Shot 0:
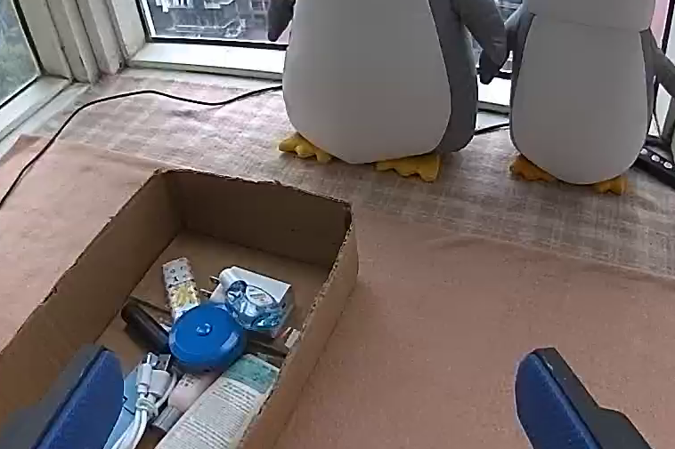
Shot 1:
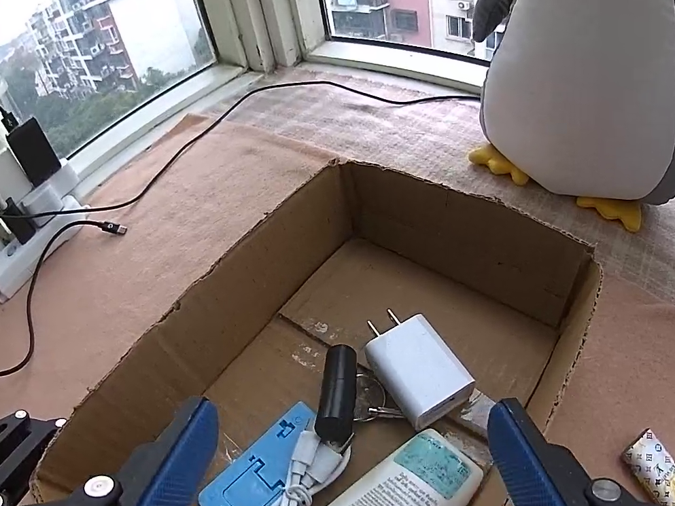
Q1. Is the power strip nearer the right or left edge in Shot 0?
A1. right

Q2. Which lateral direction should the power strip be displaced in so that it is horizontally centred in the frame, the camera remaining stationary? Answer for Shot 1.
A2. right

